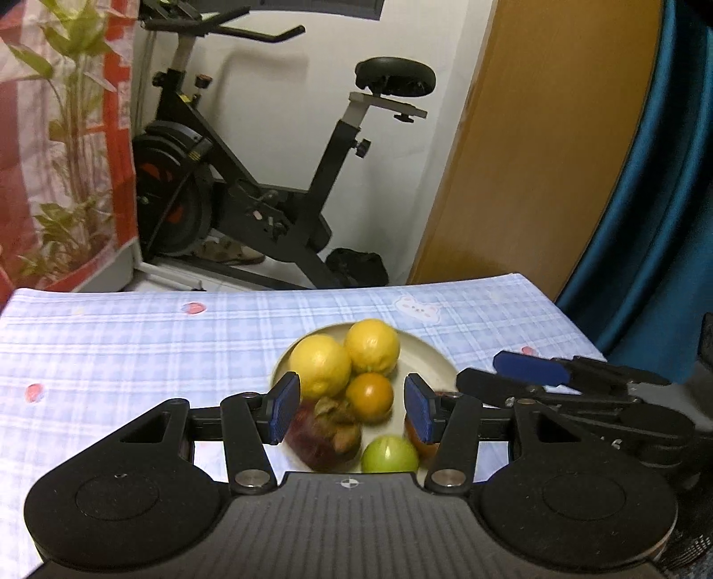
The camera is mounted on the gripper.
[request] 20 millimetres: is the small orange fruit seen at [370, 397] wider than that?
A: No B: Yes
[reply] B
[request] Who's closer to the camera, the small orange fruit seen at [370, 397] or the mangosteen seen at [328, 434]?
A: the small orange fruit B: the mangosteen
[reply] B
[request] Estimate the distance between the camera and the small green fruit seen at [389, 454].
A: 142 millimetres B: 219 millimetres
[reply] B
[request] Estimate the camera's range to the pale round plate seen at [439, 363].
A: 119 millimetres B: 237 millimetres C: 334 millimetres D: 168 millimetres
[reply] C
